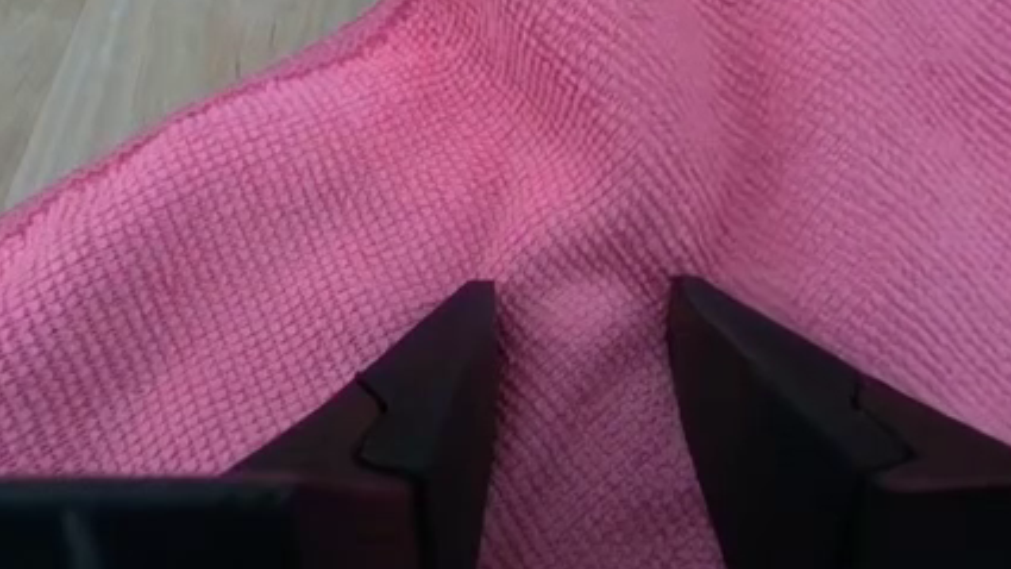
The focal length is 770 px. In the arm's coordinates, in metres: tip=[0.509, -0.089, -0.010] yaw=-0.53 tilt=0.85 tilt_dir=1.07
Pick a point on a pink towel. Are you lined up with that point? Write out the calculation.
Pink towel: at (579, 303)
Where the gripper would land if lowered straight down: (586, 318)
Gap right in the image: about -0.001 m
Gap up in the image: about 0.000 m
Image right, in the arm's axes = (cos(yaw), sin(yaw)) = (cos(-0.53), sin(-0.53)) = (0.863, -0.506)
Image up, in the arm's axes = (-sin(yaw), cos(yaw)) = (0.506, 0.863)
Move = gap right * image right + gap up * image up = -0.001 * (0.863, -0.506) + 0.000 * (0.506, 0.863) = (-0.001, 0.001) m
New position = tip + move = (0.509, -0.089) + (-0.001, 0.001) = (0.508, -0.088) m
Length of the move = sqrt((-0.001)^2 + 0.001^2) = 0.001 m
Lined up (within 0.02 m)? 0.001 < 0.02, so yes
